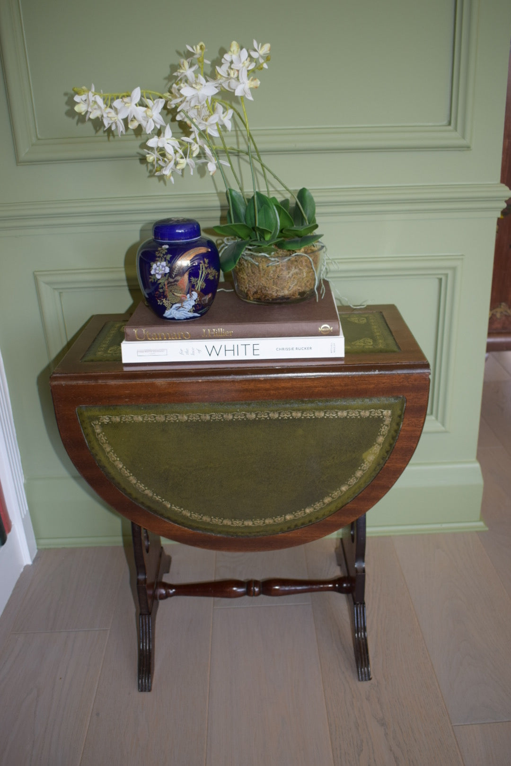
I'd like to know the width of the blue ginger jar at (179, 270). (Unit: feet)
0.4 feet
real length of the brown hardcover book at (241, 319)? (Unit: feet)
1.0 feet
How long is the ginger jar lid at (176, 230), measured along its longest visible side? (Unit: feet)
0.2 feet
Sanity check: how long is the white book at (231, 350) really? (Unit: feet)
1.0 feet
